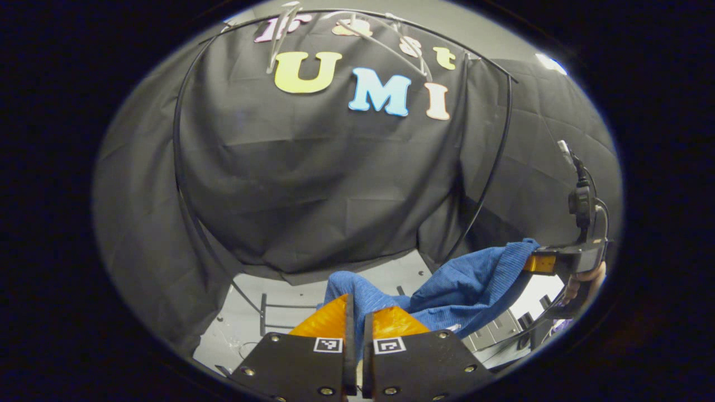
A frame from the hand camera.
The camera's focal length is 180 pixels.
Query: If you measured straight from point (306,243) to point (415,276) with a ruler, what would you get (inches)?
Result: 31.5in
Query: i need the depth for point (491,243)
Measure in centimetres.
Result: 95.3cm
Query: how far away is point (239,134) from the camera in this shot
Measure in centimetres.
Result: 60.2cm
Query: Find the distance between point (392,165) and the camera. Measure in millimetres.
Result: 959mm
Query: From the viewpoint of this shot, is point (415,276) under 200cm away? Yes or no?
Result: yes
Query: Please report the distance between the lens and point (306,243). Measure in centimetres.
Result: 97.6cm
